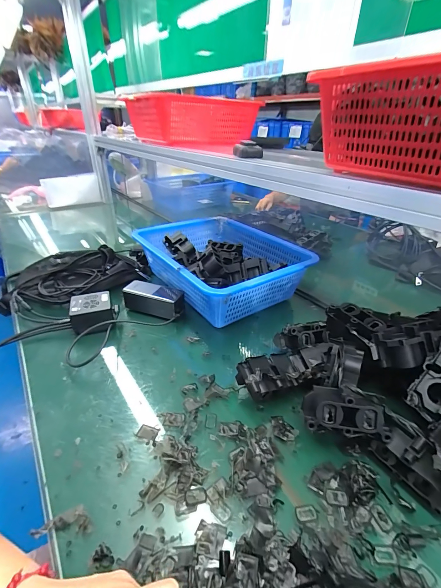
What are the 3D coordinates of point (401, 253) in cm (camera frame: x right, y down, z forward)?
(59.1, -13.2, 92.8)

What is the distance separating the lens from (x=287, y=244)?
721 millimetres

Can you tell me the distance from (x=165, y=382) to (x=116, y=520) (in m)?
0.193

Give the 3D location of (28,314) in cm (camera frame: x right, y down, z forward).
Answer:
(-41.3, 4.5, 61.1)

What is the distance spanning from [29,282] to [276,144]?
2.518 ft

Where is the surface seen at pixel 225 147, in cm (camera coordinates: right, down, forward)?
(1.5, -45.1, 87.6)

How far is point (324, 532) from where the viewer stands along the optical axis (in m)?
0.297

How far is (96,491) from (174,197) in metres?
1.510

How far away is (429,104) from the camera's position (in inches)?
11.63

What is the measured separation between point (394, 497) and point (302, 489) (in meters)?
0.103

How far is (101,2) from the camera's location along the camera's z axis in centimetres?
131.1

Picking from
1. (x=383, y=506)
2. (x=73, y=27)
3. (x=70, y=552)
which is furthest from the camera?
(x=73, y=27)

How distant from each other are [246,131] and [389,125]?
0.767m

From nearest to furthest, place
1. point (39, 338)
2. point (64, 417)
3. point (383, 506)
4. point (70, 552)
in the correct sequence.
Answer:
point (70, 552) < point (383, 506) < point (64, 417) < point (39, 338)

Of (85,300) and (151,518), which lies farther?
(85,300)

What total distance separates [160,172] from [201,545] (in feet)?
5.636

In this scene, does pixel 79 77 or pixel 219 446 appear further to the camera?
pixel 79 77

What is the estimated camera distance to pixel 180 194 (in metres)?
1.594

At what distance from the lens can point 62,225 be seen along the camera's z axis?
1.535 meters

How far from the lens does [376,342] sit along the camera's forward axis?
1.302 feet

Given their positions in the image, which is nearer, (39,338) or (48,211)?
(39,338)

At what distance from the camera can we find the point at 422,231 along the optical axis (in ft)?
2.990

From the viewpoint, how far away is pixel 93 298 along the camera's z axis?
1.971 feet
